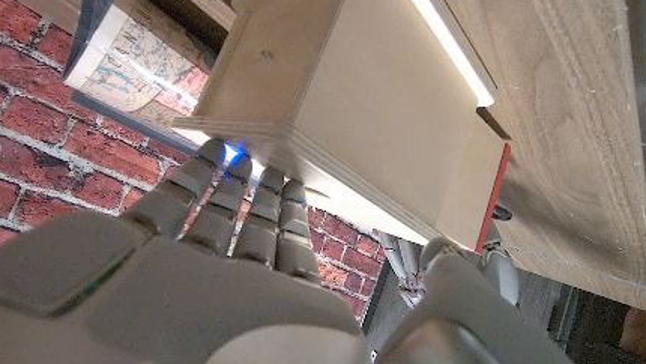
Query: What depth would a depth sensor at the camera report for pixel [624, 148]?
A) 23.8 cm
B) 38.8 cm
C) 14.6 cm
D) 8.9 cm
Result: A
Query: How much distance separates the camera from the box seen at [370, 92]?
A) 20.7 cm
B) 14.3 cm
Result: B
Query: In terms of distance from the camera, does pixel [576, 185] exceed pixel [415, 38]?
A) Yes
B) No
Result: A
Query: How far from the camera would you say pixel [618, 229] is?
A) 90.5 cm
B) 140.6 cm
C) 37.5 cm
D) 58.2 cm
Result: C
